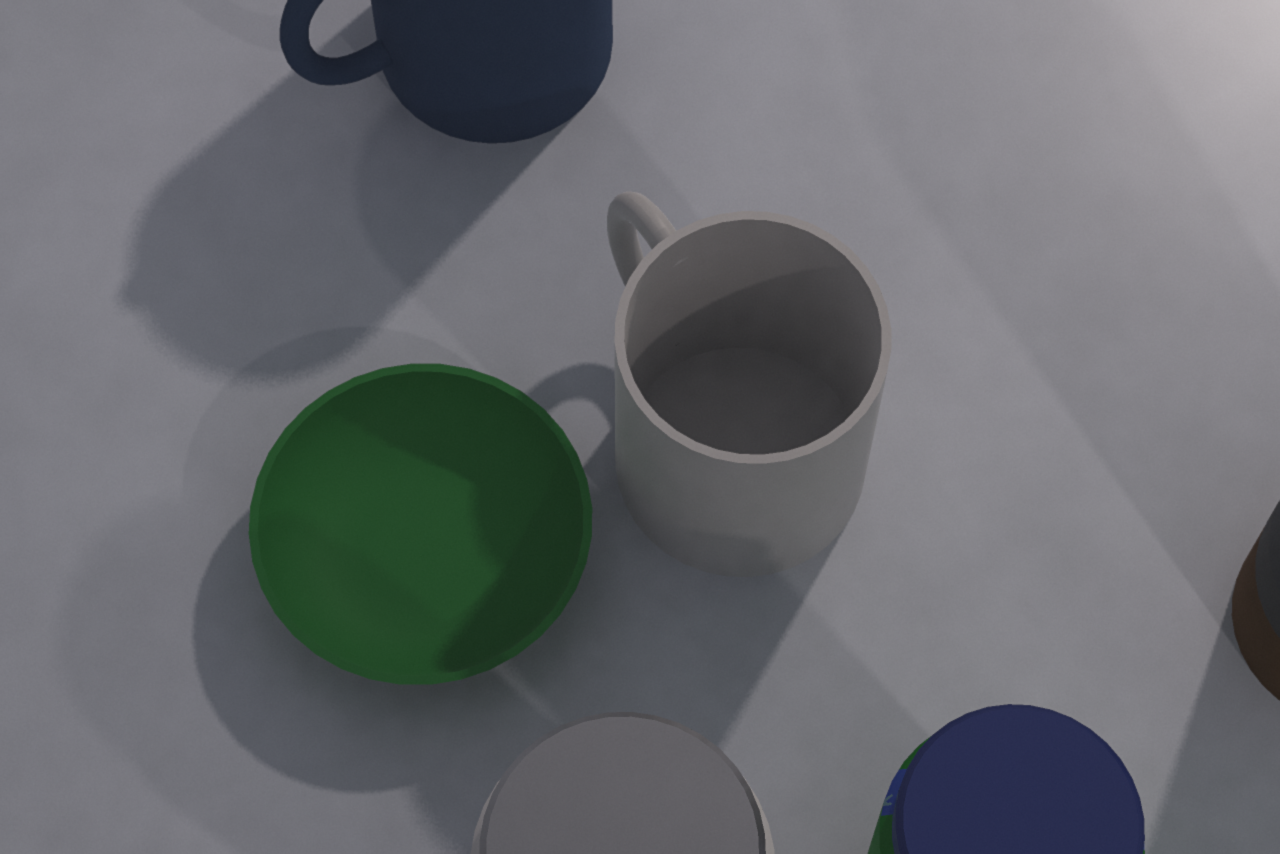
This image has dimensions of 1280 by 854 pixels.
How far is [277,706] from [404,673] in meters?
0.048

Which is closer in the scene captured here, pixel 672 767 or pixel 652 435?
pixel 672 767

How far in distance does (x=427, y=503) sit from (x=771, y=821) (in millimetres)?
159

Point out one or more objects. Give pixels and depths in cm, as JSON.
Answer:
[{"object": "bowl", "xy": [420, 524], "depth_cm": 98.6}]

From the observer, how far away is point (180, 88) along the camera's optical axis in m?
1.054

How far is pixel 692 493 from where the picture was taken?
36.31 inches

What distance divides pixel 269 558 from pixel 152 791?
8.5cm

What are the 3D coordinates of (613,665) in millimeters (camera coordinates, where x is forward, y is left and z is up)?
(971, 9, -80)

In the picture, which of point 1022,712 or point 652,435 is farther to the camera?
point 652,435

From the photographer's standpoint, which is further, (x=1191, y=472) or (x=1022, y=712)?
(x=1191, y=472)

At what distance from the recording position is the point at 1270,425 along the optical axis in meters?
1.006

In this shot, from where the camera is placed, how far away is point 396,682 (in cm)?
93.9

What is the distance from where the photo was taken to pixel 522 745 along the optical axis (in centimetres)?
96.0

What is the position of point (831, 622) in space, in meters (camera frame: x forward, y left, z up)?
(0.977, -0.064, -0.066)

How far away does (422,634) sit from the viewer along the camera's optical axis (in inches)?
38.18

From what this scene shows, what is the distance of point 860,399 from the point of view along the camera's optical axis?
3.196ft

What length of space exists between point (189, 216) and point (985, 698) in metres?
0.328

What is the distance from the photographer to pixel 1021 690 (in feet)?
3.178
